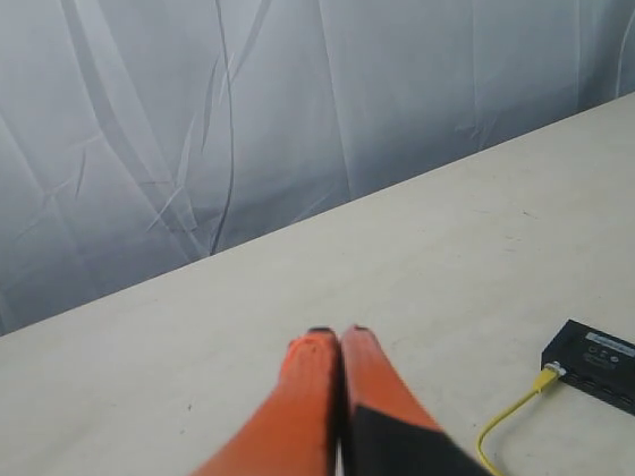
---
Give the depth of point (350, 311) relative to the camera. 604 mm.
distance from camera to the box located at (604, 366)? 458 mm.
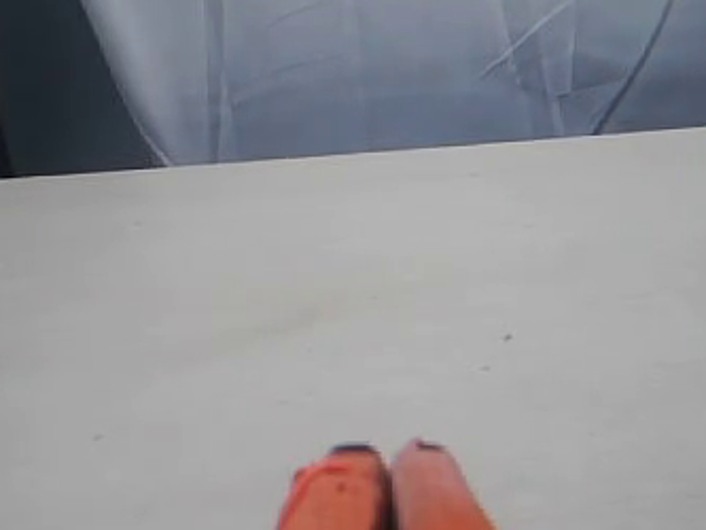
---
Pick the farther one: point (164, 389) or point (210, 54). Point (210, 54).
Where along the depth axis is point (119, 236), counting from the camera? 625 mm.
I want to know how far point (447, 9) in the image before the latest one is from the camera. 829 mm.
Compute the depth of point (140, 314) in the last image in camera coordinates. 544 mm.
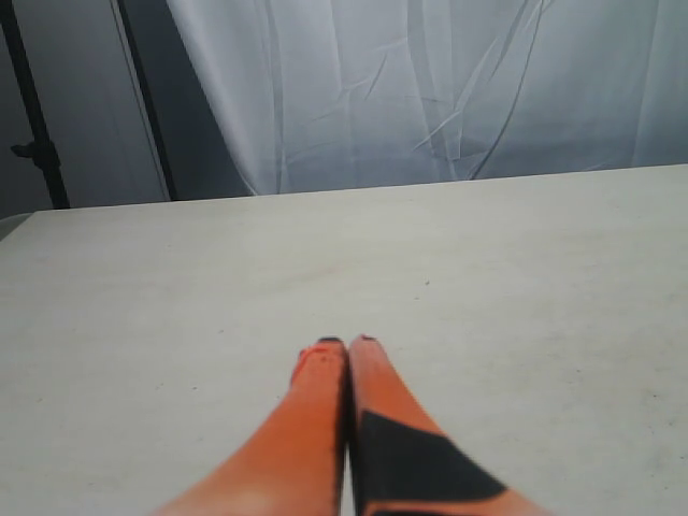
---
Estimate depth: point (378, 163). 799 mm.
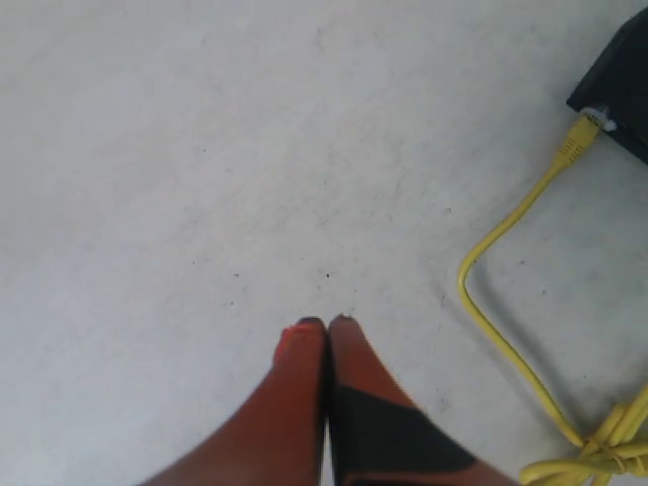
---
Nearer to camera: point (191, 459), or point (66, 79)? Point (191, 459).
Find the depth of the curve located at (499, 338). 240 mm.
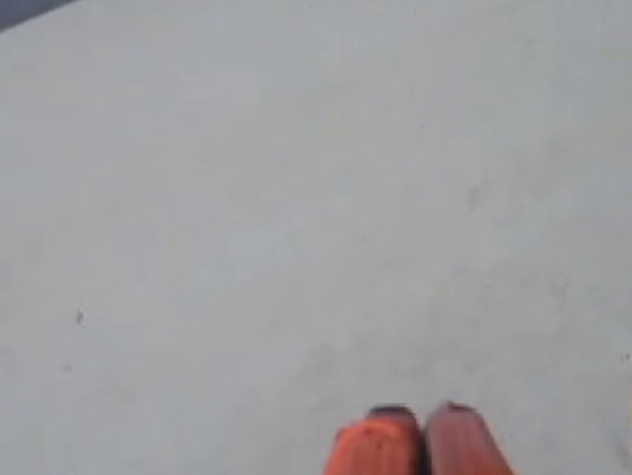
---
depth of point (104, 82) 574 mm.
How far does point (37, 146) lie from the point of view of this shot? 550 mm.
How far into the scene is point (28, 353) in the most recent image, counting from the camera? 464 mm.
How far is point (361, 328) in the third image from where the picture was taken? 440 mm.
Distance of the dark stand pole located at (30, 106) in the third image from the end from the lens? 742 mm.
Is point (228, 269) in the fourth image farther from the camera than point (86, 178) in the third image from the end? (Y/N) N.
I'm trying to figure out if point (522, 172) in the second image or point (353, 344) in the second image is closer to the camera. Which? Point (353, 344) in the second image.
